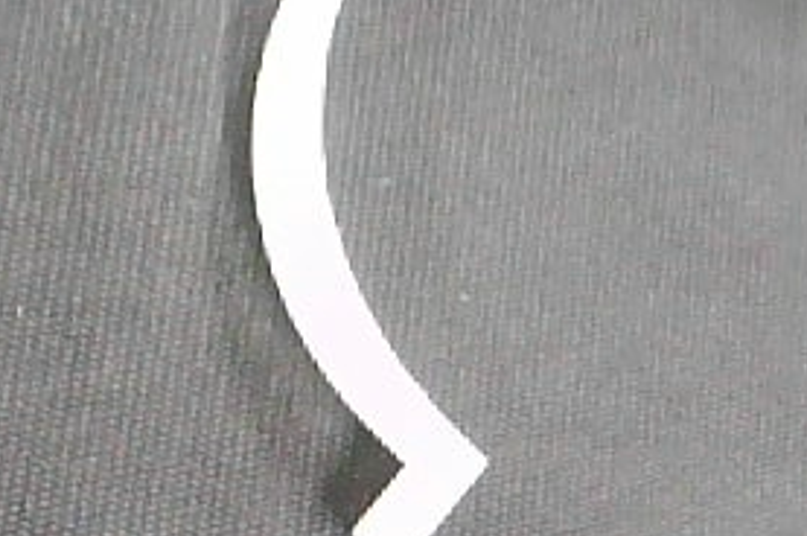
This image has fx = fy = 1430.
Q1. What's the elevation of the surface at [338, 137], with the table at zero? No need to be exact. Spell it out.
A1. Zero centimetres.

